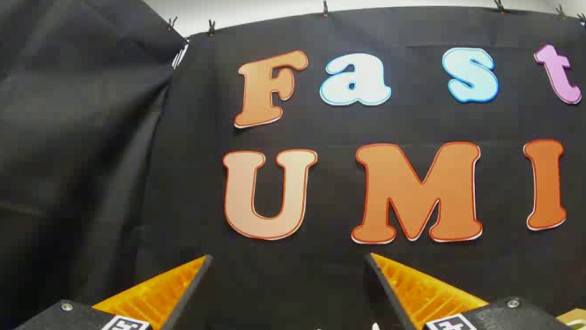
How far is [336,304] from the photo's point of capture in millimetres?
610

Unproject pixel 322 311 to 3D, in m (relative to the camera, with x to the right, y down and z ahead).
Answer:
(0.070, 0.406, 0.612)

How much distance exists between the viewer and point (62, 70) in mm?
562

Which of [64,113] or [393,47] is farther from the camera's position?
[393,47]

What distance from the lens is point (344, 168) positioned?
28.09 inches

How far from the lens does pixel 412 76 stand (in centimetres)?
76.0

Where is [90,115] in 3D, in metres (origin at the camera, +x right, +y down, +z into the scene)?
(-0.580, -0.146, 0.667)

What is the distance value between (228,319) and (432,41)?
3.712ft

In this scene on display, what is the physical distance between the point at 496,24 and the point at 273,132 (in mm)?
950

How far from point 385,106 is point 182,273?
734mm

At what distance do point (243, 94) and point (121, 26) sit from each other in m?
0.53

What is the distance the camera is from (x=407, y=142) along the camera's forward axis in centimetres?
69.6

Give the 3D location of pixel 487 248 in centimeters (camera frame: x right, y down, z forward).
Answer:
(46.6, 24.5, 55.8)

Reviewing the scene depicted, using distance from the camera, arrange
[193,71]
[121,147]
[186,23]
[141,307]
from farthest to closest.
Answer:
[186,23], [193,71], [121,147], [141,307]

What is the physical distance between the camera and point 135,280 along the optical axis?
0.72 m

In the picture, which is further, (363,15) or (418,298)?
(363,15)

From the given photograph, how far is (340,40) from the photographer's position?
873mm

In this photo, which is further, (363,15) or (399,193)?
(363,15)

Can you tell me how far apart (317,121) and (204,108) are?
380 mm

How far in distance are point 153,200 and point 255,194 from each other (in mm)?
341

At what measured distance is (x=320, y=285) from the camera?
0.63 meters

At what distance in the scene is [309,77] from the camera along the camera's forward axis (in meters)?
0.84

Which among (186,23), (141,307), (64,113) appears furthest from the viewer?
(186,23)
